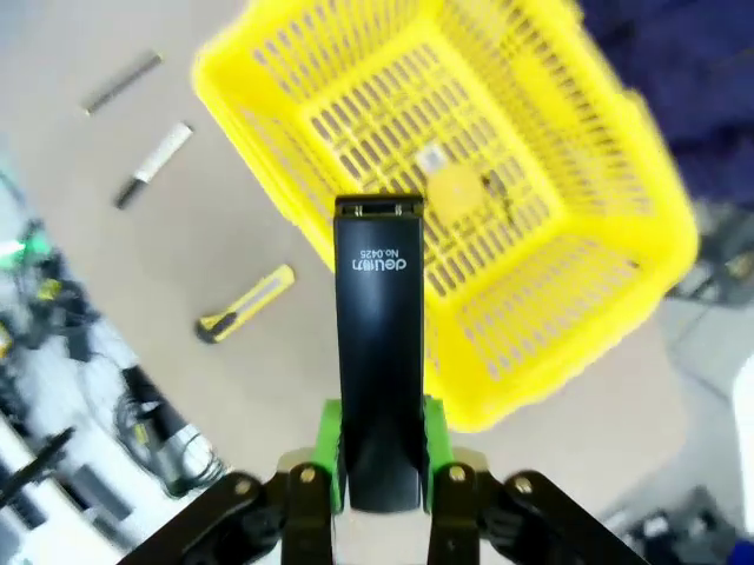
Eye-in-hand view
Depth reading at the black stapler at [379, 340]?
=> 12.0 centimeters
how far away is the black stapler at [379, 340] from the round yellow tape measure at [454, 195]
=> 34.9 centimeters
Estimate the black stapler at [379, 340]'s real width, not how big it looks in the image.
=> 2.4 centimeters
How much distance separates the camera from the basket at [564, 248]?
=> 41.7 centimeters
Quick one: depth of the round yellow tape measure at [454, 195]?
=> 43.8 centimeters
